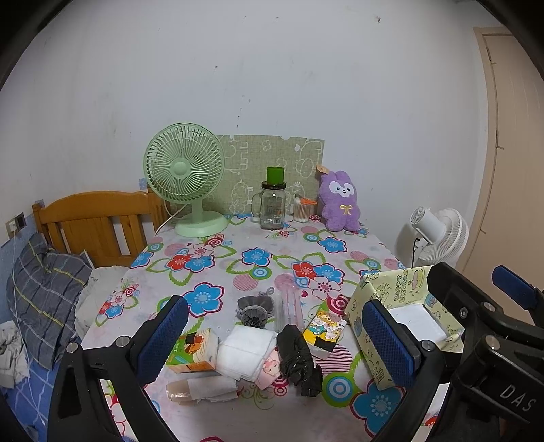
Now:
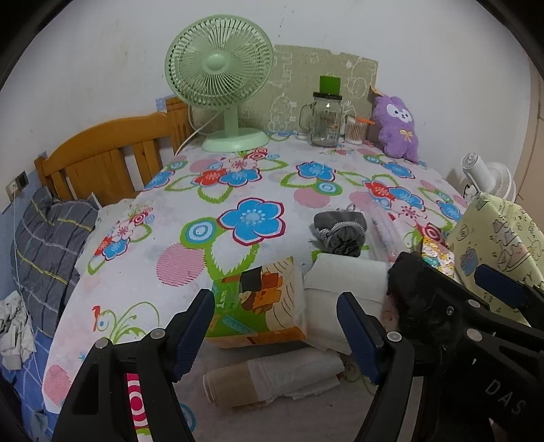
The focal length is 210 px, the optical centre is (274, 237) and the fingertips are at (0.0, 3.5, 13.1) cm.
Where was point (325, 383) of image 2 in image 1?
[228, 395]
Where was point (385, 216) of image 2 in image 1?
[298, 294]
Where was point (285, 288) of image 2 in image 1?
[203, 343]
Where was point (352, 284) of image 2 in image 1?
[246, 344]
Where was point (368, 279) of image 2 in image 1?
[257, 342]
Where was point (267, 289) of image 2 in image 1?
[196, 343]
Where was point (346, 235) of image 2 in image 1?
[251, 314]
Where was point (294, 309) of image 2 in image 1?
[205, 353]
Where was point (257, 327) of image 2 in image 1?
[189, 360]
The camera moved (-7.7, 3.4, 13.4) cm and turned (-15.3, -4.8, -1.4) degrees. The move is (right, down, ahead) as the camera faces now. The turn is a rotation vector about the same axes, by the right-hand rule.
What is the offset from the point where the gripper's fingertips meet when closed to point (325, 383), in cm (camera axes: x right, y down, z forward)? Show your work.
Same point in image 1: (228, 395)
Lens distortion: too large to triangulate
Depth ≈ 11.7 cm
Right of the camera ≈ 3.5 cm
Down from the camera ≈ 10.1 cm
Offset = (right, down, depth) - fingertips = (3.5, 10.1, 11.7) - (0.0, 3.5, 13.1) = (3.5, 6.6, -1.4) cm
Is that point where the fingertips would close? no
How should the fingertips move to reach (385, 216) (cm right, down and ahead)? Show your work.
Same point in image 1: (298, 294)
Lens distortion: too large to triangulate
Depth ≈ 25.6 cm
Right of the camera ≈ 15.2 cm
Down from the camera ≈ -3.0 cm
Offset = (right, down, depth) - fingertips = (15.2, -3.0, 25.6) - (0.0, 3.5, 13.1) = (15.2, -6.5, 12.5) cm
Is that point where the fingertips would close? no
